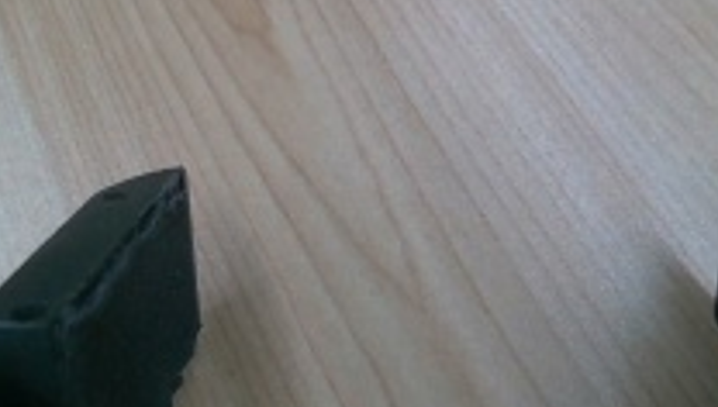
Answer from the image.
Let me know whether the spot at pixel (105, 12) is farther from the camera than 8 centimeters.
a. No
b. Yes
b
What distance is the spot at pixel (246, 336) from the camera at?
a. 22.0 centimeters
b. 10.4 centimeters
b
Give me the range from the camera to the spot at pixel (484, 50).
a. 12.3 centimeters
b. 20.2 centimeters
a
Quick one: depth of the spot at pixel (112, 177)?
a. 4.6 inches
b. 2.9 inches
a
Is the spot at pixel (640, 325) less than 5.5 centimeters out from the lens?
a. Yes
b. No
b
